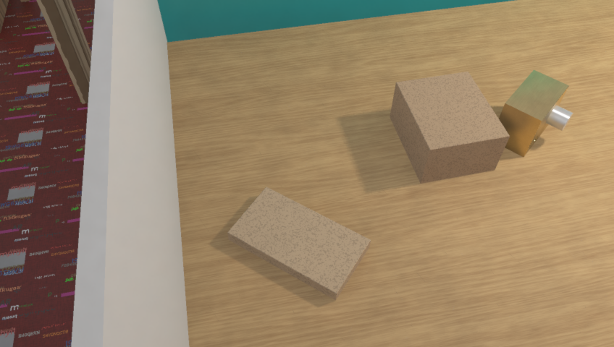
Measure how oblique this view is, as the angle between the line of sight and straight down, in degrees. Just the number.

39

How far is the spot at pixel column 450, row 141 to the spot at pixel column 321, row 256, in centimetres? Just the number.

29

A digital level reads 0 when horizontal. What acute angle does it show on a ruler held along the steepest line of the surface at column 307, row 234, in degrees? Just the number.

0

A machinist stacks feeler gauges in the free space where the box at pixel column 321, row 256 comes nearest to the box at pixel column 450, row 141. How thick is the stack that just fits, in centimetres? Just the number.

17

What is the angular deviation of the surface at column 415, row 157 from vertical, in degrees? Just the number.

0

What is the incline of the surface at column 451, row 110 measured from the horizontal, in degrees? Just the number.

0

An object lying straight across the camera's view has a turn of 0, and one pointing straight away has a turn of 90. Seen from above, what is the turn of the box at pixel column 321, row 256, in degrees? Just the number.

32

